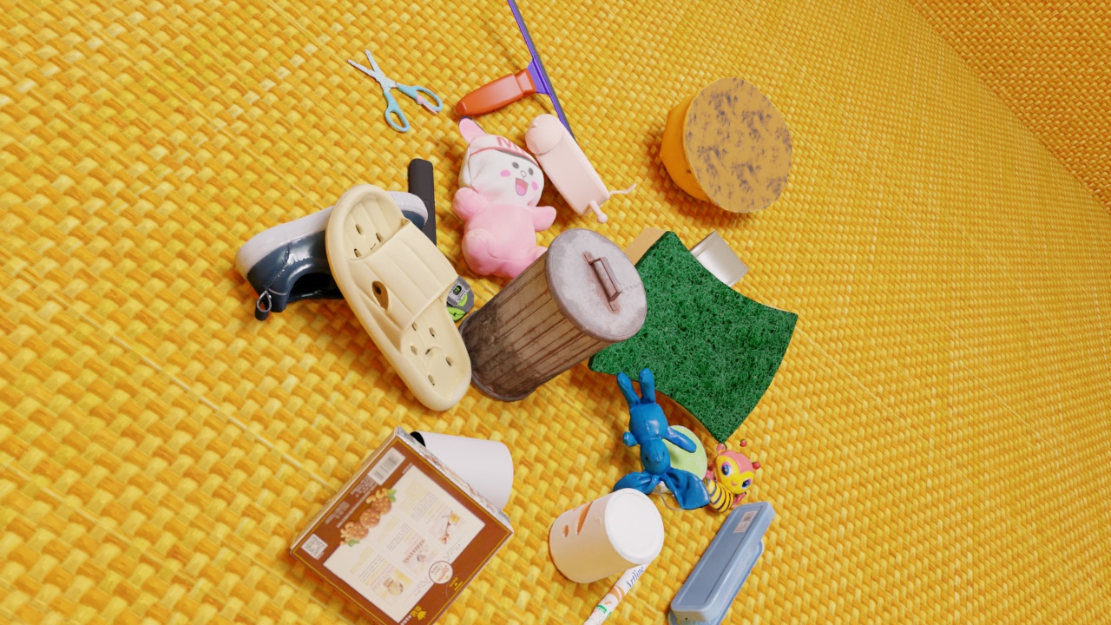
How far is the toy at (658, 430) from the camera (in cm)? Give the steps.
Edge pixels: (648, 368), (648, 494)
Physical size across the view ≈ 15.1 cm
Apparent size = 494 - 368 = 126 px
Focal length ≈ 800 px
Distance = focal length × physical size / apparent size = 800 × 15.1 / 126 = 95.9 cm
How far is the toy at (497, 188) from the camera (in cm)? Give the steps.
Edge pixels: (500, 135), (486, 276)
Physical size across the view ≈ 18.0 cm
Apparent size = √((500 - 486)² + (276 - 135)²) = 142 px
Distance = focal length × physical size / apparent size = 800 × 18.0 / 142 = 101.4 cm
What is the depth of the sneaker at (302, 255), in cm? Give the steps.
Edge pixels: (240, 274), (426, 209)
Physical size across the view ≈ 21.2 cm
Apparent size = √((426 - 240)² + (274 - 209)²) = 197 px
Distance = focal length × physical size / apparent size = 800 × 21.2 / 197 = 86.1 cm
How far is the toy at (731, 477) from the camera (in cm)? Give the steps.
Edge pixels: (740, 453), (712, 509)
Physical size across the view ≈ 8.4 cm
Apparent size = √((740 - 712)² + (509 - 453)²) = 63 px
Distance = focal length × physical size / apparent size = 800 × 8.4 / 63 = 106.7 cm
